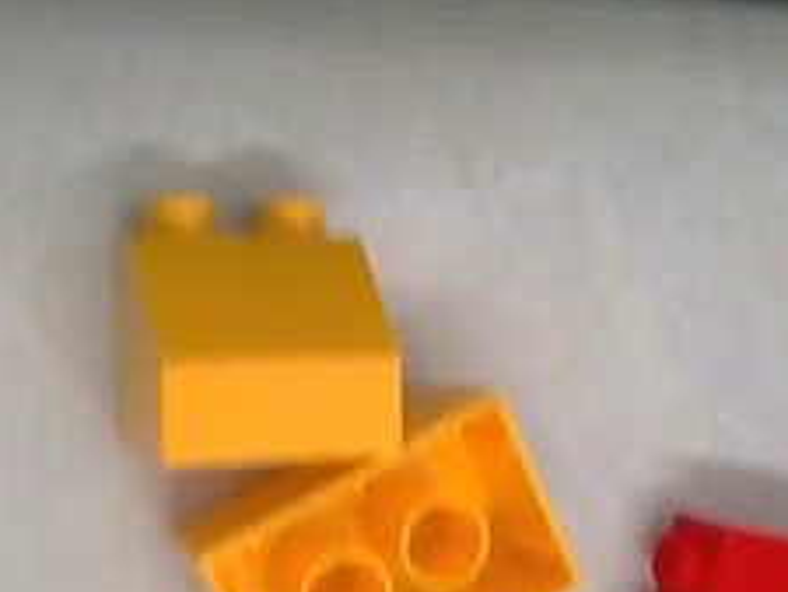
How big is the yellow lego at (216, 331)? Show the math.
Actual size ≈ 3.6 cm
Edge pixels: (117, 334), (390, 326)
Apparent size = √((390 - 117)² + (334 - 326)²) = 273 px
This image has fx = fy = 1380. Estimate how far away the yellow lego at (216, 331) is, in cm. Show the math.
Depth = focal length × actual size / apparent size = 1380 × 3.6 / 273 = 18.2 cm
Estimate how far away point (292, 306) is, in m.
0.178
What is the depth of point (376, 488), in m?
0.192
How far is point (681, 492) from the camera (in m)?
0.228
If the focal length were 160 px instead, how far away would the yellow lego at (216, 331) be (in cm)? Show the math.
Depth = focal length × actual size / apparent size = 160 × 3.6 / 273 = 2.1 cm
